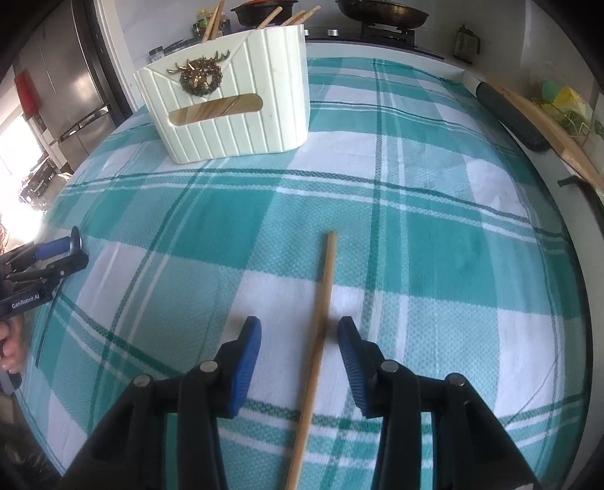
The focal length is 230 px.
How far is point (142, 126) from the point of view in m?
0.33

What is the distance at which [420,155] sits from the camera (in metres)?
0.19

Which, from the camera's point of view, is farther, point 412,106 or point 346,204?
point 412,106

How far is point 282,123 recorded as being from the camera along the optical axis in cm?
17.8

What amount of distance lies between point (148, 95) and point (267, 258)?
0.19m

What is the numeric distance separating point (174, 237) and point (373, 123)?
0.24m

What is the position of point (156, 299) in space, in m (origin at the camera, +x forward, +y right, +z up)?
(0.140, -0.100, -0.027)

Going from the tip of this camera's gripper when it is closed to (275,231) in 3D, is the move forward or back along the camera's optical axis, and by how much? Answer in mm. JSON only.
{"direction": "forward", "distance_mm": 29}

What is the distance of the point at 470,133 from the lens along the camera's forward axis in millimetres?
219

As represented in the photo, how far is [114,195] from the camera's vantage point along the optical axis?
21.3cm

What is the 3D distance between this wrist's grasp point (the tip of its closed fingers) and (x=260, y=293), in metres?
0.03

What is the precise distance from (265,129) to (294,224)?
3.89 inches

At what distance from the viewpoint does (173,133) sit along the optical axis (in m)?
0.18

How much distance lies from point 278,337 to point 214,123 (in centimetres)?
18.9

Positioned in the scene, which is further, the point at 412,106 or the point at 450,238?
the point at 412,106

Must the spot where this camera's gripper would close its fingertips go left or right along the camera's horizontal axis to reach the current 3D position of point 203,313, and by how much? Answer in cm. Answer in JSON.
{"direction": "left", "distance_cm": 6.0}

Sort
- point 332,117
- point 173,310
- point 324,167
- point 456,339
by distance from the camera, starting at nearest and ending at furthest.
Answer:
point 456,339 → point 173,310 → point 324,167 → point 332,117

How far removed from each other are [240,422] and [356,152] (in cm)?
23.0

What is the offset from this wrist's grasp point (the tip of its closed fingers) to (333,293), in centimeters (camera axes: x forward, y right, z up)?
(0.4, 1.9, 1.8)

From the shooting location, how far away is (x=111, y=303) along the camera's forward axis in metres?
0.14

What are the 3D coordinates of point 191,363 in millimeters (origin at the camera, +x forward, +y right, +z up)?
(117, -63, -60)

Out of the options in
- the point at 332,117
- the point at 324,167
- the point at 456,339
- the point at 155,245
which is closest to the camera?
the point at 456,339

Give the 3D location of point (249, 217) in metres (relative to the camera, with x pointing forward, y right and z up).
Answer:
(0.167, -0.036, 0.032)

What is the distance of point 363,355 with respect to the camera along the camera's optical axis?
0.08m

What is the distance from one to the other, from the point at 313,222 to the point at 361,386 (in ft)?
0.37

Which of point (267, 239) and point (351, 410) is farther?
point (267, 239)

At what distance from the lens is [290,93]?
156 millimetres
